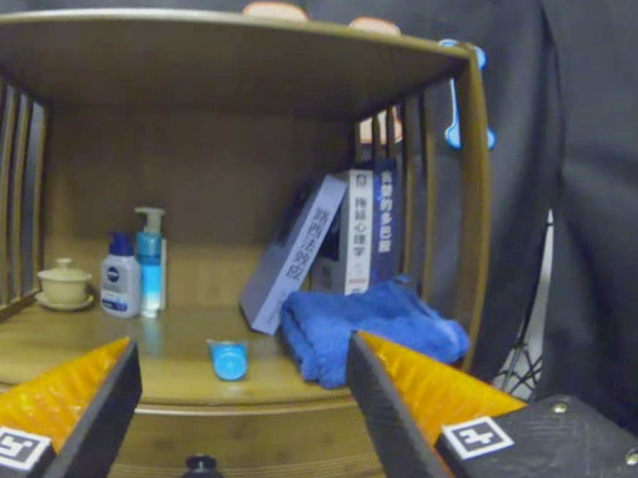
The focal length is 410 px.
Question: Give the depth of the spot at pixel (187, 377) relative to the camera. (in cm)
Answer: 37.3 cm

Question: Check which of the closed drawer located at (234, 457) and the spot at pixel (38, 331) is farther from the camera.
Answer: The spot at pixel (38, 331)

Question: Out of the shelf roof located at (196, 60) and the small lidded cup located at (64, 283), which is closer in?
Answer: The shelf roof

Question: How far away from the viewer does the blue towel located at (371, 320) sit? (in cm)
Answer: 43.4 cm

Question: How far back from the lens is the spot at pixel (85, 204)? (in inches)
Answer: 22.7 in

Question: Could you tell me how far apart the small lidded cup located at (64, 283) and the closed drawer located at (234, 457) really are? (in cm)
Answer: 36.3 cm

